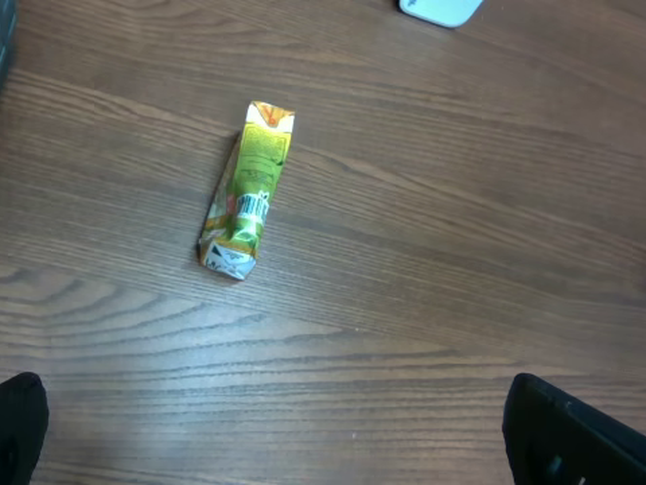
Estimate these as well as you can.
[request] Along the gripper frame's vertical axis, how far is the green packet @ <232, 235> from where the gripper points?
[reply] Down: 5.9cm
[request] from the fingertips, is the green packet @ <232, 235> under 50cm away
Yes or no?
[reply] Yes
